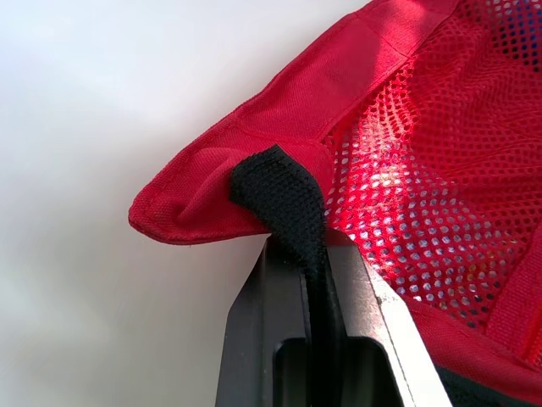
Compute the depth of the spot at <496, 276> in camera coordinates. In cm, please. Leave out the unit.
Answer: 12.2
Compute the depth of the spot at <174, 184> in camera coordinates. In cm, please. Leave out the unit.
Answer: 8.4
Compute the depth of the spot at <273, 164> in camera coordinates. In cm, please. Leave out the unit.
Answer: 7.6
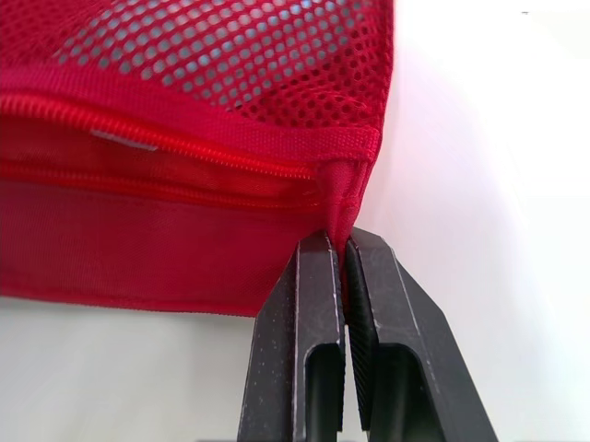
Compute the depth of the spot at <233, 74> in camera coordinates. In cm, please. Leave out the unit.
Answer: 10.4
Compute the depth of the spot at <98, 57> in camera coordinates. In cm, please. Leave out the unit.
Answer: 8.9
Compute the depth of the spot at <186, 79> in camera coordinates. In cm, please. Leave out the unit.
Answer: 9.8
